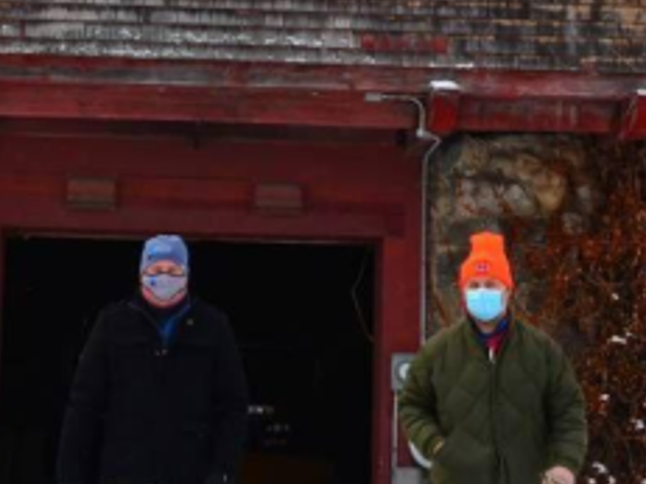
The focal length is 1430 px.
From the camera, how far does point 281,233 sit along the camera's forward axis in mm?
10336

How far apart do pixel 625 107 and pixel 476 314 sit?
4.26 meters

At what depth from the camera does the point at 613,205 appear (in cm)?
1013

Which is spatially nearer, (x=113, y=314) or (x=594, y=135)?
(x=113, y=314)

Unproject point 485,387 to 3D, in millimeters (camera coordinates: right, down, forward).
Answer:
(649, 582, 5903)

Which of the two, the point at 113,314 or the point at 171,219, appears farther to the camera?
the point at 171,219

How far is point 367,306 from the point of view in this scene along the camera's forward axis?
46.2 feet

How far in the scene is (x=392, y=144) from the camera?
10405 millimetres

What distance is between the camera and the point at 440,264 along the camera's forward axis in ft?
33.0

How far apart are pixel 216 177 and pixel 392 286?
148 cm

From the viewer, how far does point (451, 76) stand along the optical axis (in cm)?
945

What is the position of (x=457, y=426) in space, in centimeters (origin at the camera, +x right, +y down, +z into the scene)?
(54, 74, 591)

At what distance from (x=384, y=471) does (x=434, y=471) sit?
438cm

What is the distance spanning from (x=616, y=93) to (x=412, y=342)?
223 cm

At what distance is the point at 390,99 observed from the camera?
9553 millimetres

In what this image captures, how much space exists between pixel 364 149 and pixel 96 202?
198 centimetres

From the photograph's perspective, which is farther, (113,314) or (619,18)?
(619,18)

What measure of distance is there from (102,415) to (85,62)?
3.89 meters

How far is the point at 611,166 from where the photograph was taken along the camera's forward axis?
33.4ft

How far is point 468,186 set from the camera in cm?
1010

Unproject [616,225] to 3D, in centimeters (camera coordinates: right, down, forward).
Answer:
(201, -12, 1004)
